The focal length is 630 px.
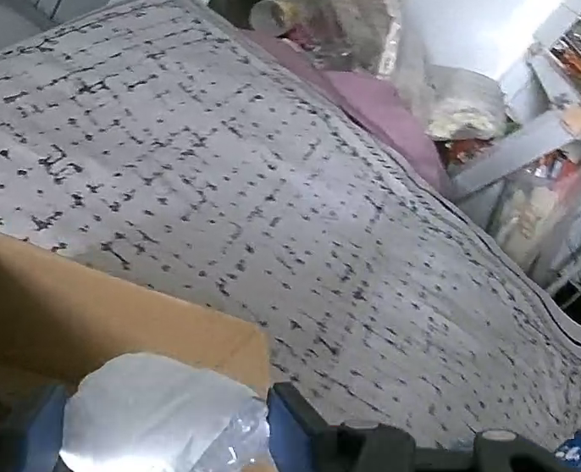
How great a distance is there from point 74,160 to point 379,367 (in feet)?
0.931

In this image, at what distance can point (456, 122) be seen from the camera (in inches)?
38.15

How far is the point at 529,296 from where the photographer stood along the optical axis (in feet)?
2.554

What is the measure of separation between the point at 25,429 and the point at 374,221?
0.584 m

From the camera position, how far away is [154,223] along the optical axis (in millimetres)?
459

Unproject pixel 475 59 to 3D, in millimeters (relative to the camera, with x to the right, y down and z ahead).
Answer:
(377, -343, 1186)

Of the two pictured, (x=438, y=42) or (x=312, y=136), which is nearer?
(x=312, y=136)

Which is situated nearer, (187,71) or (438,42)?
(187,71)

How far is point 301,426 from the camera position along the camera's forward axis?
11.3cm

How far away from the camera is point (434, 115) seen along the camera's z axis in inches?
38.52

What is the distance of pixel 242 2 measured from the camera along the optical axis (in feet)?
2.941

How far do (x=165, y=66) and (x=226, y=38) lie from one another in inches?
6.03

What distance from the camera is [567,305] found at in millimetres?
1274

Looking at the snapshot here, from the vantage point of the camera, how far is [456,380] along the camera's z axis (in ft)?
1.757

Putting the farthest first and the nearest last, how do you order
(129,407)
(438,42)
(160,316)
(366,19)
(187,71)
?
(438,42)
(366,19)
(187,71)
(160,316)
(129,407)

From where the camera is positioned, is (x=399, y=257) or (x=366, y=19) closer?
(x=399, y=257)

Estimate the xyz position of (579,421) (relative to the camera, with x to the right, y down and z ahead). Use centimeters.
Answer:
(37.0, 22.4, 70.7)

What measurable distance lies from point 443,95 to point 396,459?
3.150ft

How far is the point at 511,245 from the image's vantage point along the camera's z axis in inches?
45.26

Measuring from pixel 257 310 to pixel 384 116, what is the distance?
19.81 inches

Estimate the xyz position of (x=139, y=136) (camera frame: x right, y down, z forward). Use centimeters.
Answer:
(-12.5, -8.5, 51.5)

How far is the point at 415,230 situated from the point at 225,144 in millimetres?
249

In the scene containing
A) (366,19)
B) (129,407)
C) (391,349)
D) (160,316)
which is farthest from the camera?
(366,19)
